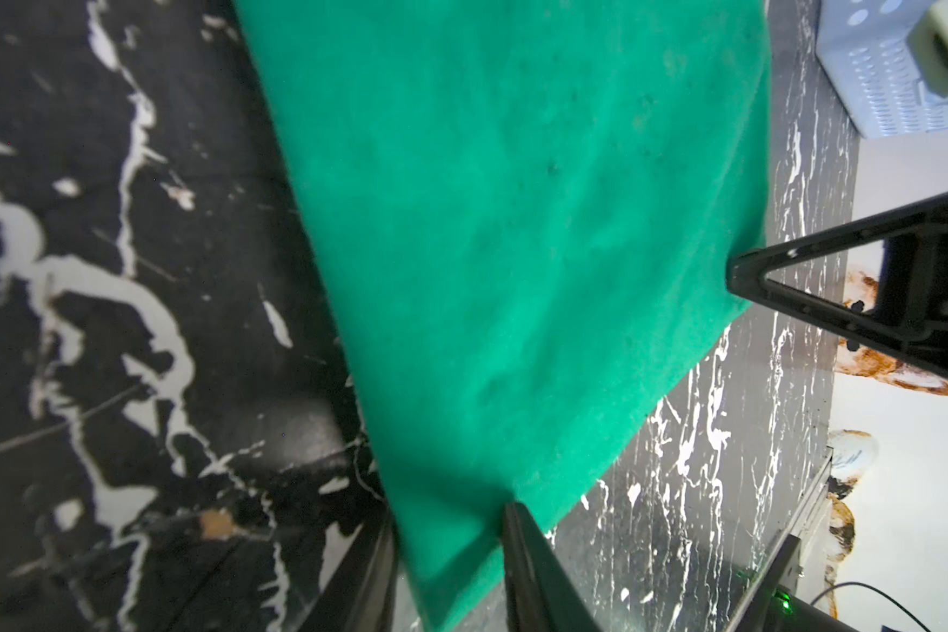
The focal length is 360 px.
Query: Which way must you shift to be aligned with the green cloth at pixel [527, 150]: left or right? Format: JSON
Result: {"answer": "right"}
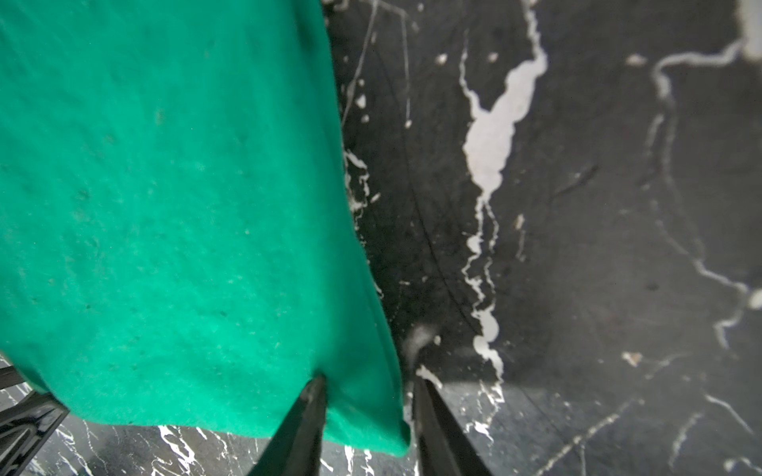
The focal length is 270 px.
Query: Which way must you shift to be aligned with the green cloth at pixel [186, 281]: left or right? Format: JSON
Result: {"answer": "left"}
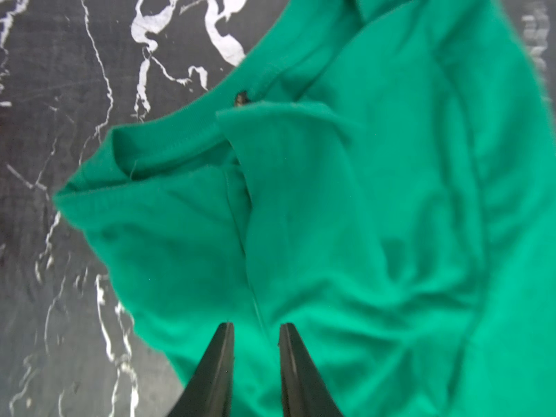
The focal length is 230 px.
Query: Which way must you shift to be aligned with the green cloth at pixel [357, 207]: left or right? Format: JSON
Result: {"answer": "right"}
